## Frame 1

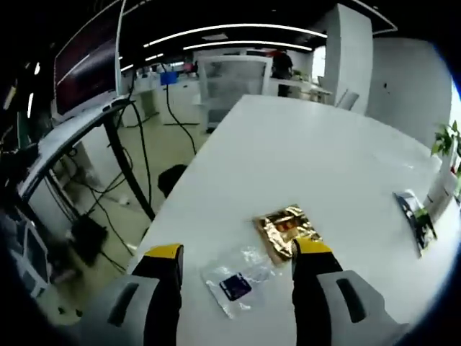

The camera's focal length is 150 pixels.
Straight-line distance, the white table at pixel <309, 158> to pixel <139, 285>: 12 inches.
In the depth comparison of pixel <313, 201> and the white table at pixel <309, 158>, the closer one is pixel <313, 201>.
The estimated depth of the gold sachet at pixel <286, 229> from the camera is 6 inches.
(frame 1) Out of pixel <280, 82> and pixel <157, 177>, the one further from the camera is pixel <280, 82>.
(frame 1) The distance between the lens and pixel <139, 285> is 2 inches.
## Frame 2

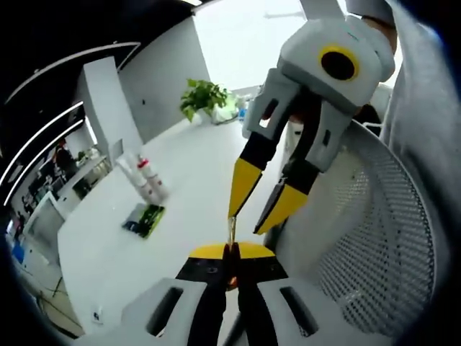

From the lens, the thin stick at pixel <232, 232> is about 5 inches away.
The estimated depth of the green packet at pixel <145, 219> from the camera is 15 inches.
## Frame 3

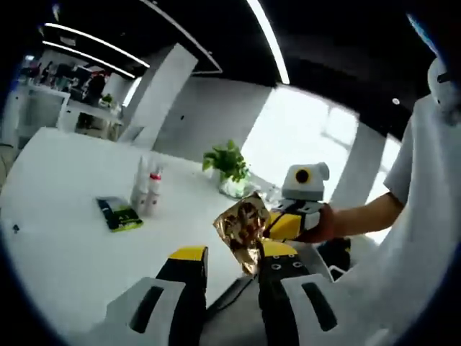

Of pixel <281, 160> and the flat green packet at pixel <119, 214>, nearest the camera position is the flat green packet at pixel <119, 214>.
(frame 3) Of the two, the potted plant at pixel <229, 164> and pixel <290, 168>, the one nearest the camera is pixel <290, 168>.
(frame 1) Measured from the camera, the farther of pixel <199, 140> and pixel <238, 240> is pixel <199, 140>.
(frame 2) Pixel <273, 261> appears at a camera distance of 3 inches.
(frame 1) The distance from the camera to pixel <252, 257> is 5 inches.
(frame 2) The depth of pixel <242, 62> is 76 inches.
